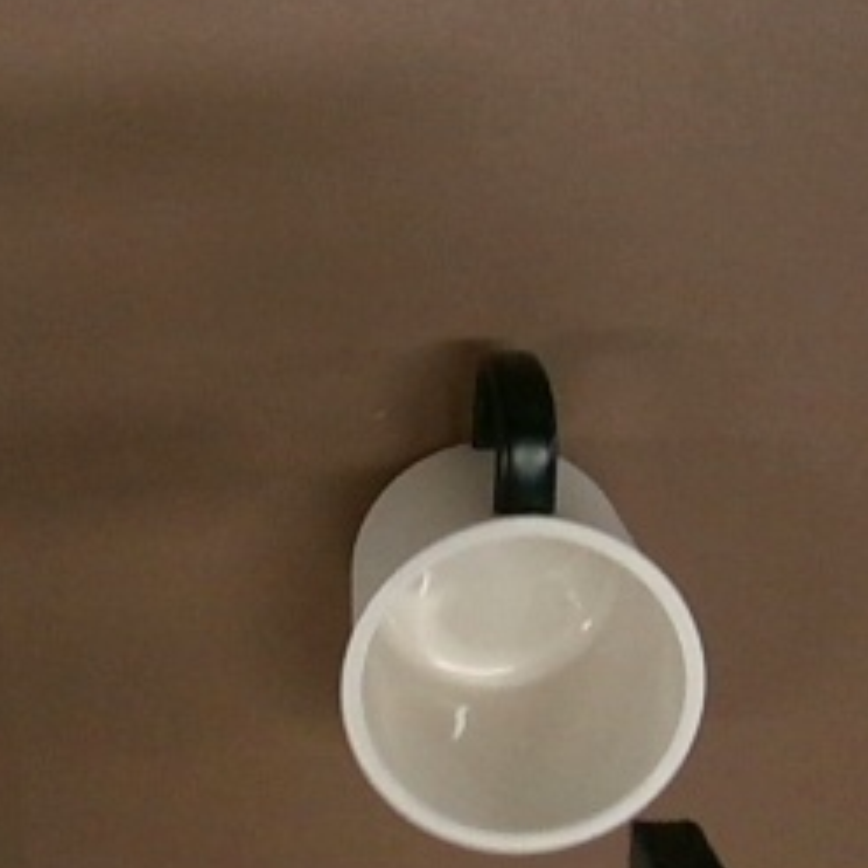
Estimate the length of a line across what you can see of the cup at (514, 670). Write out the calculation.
Actual size: about 11.8 cm
Edge pixels: (395, 476), (611, 829)
Size in pixels = sqrt((611 - 395)^2 + (829 - 476)^2) = 414 px
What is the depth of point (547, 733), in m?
0.42
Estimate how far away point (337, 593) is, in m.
0.44
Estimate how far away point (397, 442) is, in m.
0.43
